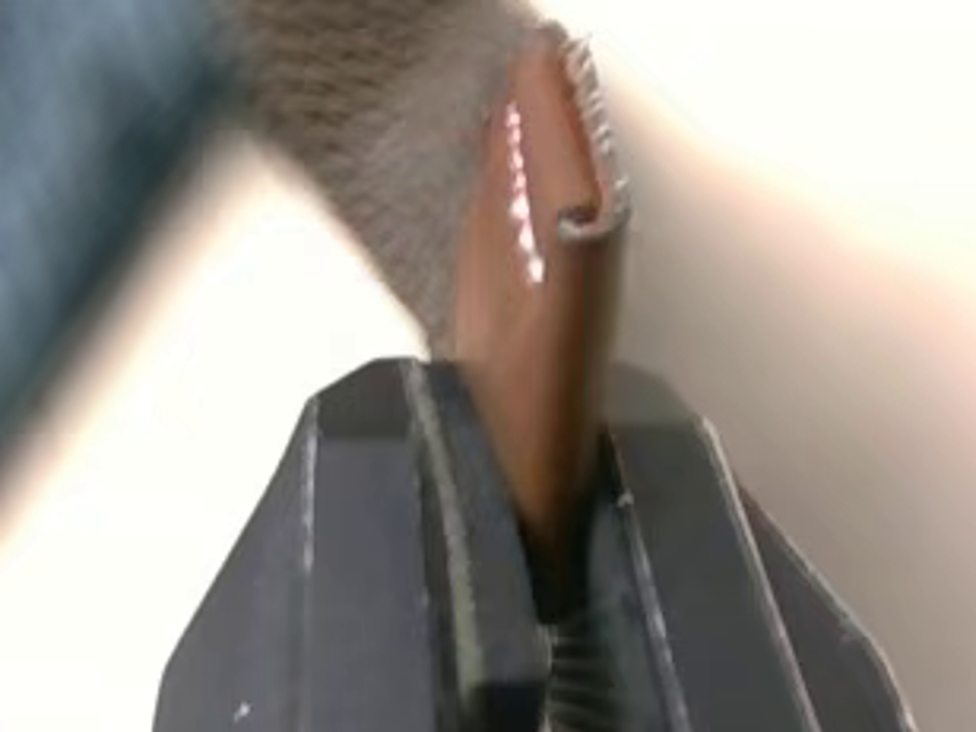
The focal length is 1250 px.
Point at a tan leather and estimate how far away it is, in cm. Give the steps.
Pixel: (527, 305)
Edges: (510, 490), (567, 35)
Span in the image = sqrt((567 - 510)^2 + (490 - 35)^2) = 459 px
Real span ≈ 2.6 cm
Distance from the camera = focal length * real span / span in the image = 1250 * 2.6 / 459 = 7.1 cm
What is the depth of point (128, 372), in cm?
18.8
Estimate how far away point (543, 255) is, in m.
0.063
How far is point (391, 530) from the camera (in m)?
0.065
